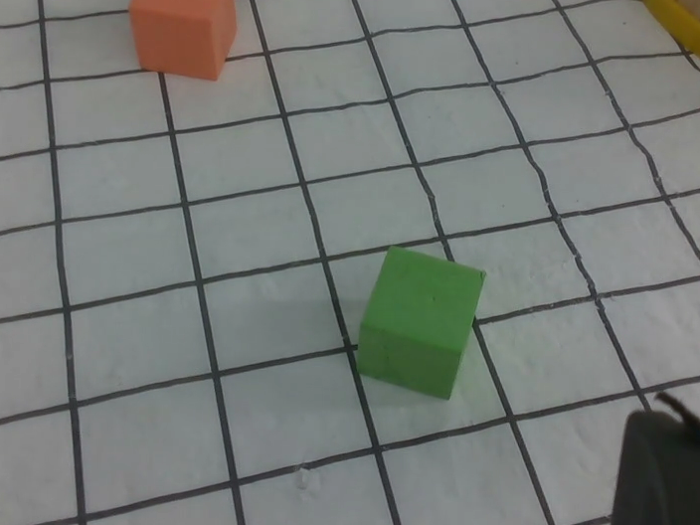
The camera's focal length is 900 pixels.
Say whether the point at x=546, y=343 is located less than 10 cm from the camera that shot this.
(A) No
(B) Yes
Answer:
A
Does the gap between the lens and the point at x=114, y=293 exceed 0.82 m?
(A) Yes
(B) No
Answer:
B
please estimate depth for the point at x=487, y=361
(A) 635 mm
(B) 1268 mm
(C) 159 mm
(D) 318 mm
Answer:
D
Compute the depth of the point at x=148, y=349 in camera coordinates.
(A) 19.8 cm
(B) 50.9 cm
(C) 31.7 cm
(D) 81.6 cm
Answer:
C
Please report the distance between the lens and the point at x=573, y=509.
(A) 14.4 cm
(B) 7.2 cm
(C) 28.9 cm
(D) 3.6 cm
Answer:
C
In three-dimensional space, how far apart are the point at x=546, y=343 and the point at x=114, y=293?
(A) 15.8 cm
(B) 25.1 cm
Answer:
A
